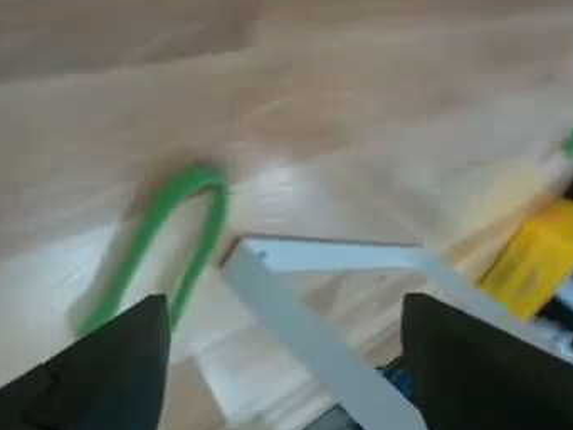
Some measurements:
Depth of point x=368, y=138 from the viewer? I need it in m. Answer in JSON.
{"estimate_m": 0.205}

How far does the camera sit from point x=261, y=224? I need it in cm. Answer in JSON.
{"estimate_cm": 18.9}

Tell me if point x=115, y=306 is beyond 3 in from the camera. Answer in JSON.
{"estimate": true}

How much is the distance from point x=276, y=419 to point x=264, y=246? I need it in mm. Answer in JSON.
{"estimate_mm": 229}

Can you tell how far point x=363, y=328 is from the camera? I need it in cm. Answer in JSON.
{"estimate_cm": 39.0}

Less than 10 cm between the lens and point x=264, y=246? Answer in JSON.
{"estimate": false}

